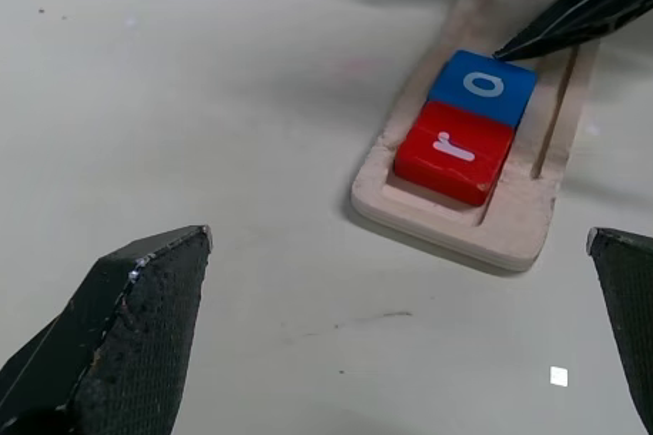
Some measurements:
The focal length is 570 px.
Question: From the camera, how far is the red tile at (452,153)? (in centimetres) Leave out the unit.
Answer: 17.9

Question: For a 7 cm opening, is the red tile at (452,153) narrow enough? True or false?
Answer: true

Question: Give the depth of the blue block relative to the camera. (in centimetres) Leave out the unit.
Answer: 20.1

